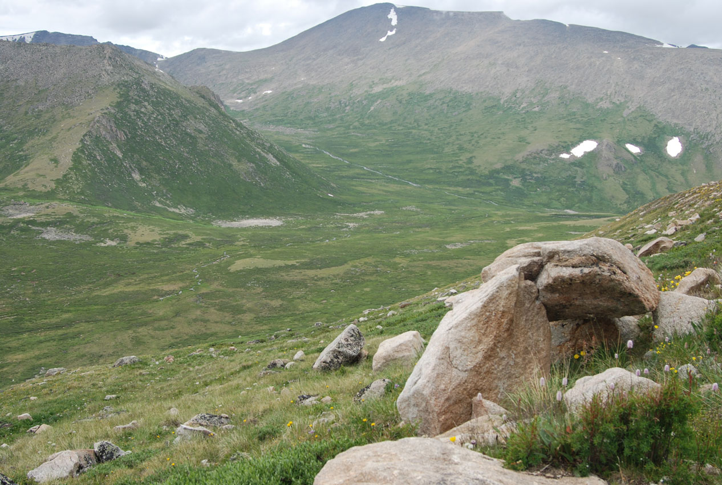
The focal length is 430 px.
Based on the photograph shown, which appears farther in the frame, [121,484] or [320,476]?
[121,484]

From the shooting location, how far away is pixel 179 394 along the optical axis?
974 inches

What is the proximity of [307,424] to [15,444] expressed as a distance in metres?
15.0

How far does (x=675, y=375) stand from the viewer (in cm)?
701

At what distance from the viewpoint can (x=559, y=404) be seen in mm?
6852

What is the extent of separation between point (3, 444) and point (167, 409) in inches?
254

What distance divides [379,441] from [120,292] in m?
74.8

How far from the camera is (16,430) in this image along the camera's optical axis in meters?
21.0

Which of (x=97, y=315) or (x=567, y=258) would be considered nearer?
(x=567, y=258)

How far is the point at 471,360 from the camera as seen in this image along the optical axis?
9617 millimetres

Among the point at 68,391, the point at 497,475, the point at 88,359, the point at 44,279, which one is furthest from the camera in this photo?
the point at 44,279

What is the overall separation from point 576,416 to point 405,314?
2720cm

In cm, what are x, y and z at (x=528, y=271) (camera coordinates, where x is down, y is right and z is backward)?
(78, 446, -1141)

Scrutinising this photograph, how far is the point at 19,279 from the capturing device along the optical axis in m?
73.3

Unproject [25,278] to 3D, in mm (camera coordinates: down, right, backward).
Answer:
(6270, -58011, -74062)

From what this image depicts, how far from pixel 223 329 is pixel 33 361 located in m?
20.3

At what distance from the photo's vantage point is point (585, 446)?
19.2ft

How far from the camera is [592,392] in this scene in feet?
23.5

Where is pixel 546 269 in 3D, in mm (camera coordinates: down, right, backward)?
(683, 4780, -11016)

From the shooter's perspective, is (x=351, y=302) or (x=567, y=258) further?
(x=351, y=302)

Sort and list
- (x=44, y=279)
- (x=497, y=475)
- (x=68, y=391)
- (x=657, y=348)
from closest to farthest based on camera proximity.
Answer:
(x=497, y=475) → (x=657, y=348) → (x=68, y=391) → (x=44, y=279)

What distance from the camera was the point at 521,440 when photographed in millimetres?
6113

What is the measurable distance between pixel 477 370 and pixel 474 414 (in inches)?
39.1
